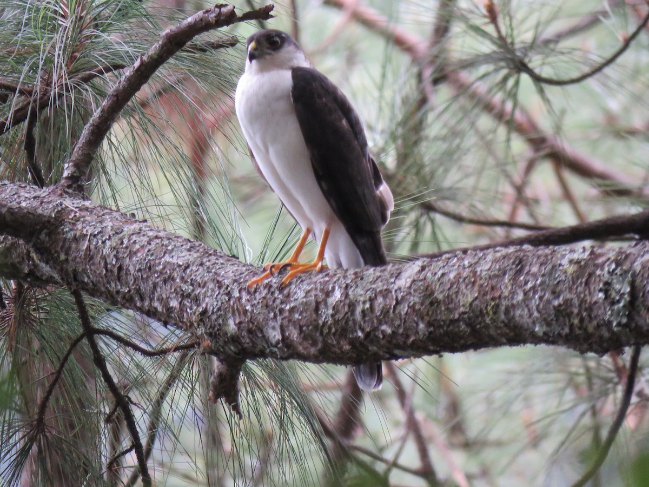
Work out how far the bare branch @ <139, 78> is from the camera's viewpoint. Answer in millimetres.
The depth is 701 mm.

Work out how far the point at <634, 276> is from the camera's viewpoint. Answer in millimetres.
The depth is 516 mm.

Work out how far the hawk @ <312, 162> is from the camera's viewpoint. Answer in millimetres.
The depth is 842 mm.

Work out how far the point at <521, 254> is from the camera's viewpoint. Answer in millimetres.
The depth is 557 mm.

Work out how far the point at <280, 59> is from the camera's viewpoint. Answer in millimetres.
The depth is 899 mm.

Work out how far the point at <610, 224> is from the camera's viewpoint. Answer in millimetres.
The depth is 862 mm.

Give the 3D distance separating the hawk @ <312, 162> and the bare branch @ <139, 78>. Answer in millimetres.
Roughly 190 mm in a straight line.

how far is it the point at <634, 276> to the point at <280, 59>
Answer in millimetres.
Roughly 467 mm.

